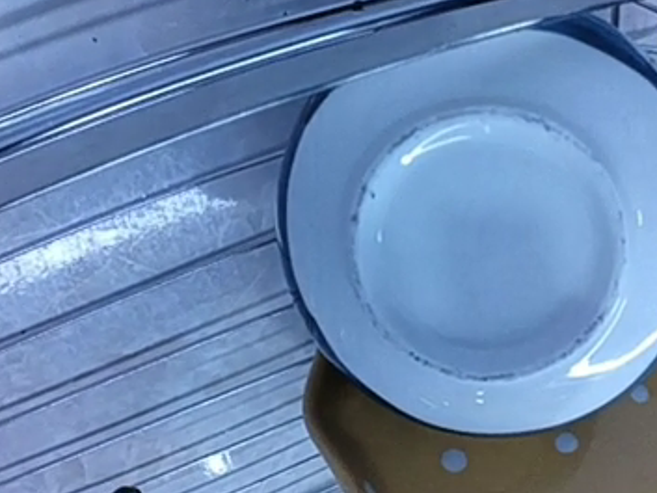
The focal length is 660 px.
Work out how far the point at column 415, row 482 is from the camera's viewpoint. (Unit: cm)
Around 16.7 cm.
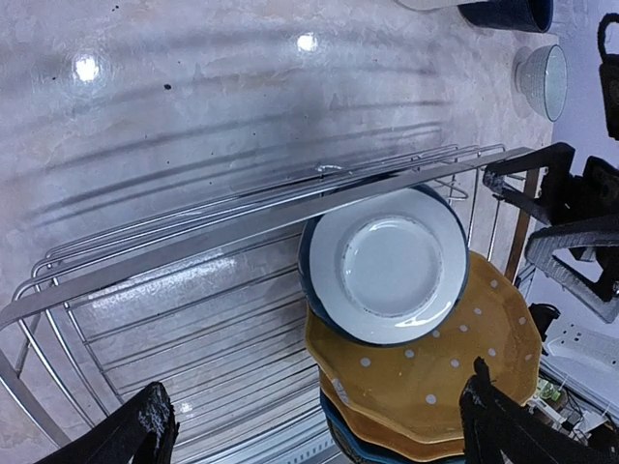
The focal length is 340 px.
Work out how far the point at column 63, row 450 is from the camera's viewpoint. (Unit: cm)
Around 5.2 cm.
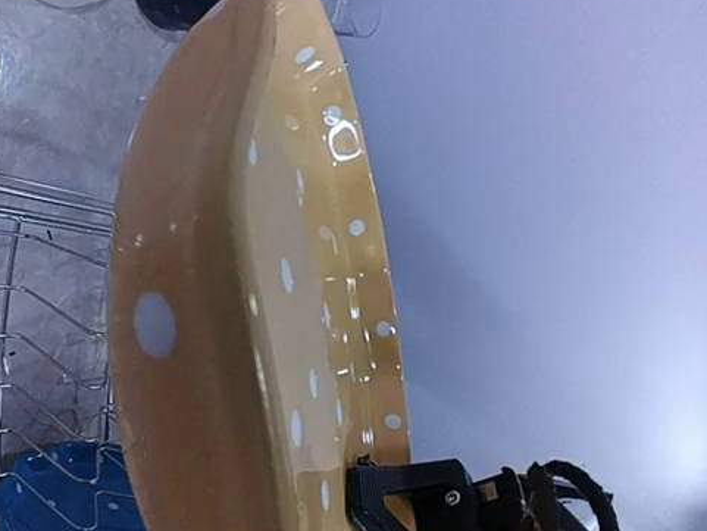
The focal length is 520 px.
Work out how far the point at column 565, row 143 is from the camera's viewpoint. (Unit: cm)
Around 65.9 cm.
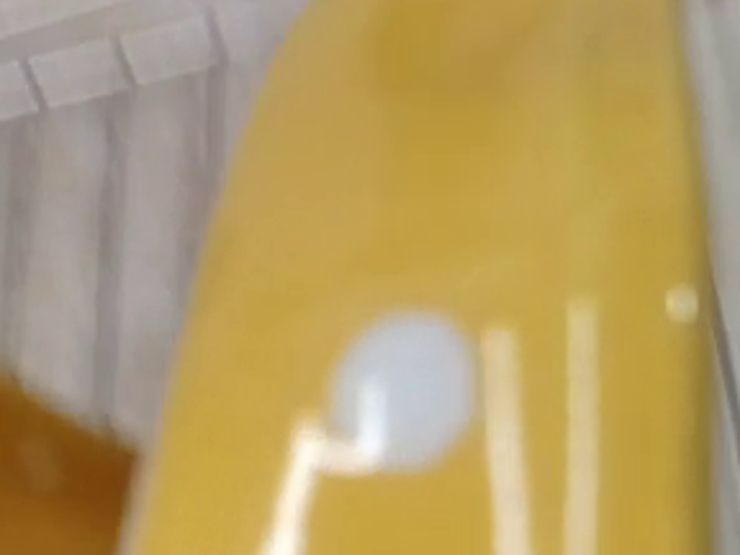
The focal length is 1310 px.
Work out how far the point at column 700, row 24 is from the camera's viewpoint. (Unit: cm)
Around 35.3 cm.
